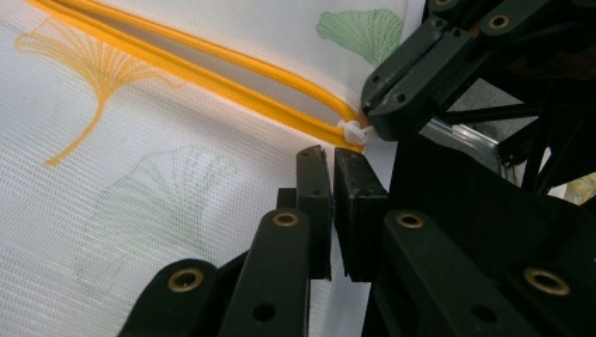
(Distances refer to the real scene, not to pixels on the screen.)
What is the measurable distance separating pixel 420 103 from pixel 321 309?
0.077m

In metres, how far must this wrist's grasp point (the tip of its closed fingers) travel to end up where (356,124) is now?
0.028

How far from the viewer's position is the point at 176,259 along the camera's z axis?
3.49 inches

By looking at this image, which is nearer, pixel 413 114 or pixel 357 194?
pixel 357 194

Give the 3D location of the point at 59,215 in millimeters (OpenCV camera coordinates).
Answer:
(-66, 13, 84)

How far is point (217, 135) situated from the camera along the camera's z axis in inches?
4.32

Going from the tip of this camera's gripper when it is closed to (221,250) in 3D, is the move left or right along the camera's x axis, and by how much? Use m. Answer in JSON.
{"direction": "left", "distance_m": 0.033}

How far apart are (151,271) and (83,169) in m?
0.038

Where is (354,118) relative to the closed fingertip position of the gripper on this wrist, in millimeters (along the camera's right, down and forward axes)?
(14, -28, 13)

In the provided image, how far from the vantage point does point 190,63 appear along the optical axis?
0.119m

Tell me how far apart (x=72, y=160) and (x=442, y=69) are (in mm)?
122

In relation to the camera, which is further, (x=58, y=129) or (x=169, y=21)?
(x=169, y=21)

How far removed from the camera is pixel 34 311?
0.074 metres

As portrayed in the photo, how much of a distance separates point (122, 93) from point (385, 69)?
0.320ft

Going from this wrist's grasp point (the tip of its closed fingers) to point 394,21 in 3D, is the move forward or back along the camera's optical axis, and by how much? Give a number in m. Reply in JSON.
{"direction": "forward", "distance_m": 0.056}

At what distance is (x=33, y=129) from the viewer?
0.092m

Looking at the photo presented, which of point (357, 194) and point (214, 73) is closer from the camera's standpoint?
point (357, 194)

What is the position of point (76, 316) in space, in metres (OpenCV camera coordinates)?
(-0.056, 0.037, 0.076)

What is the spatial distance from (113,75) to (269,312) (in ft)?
0.345

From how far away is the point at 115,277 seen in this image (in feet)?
0.270

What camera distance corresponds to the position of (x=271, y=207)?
104 millimetres

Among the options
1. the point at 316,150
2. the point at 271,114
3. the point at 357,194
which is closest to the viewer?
the point at 357,194

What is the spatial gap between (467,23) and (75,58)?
0.145 m

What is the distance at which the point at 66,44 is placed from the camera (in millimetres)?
107

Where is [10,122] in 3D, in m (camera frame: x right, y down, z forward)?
(-0.086, -0.014, 0.091)

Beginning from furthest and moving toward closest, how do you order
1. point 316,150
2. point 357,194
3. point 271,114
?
point 271,114, point 316,150, point 357,194

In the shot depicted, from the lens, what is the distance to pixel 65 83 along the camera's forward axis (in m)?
0.101
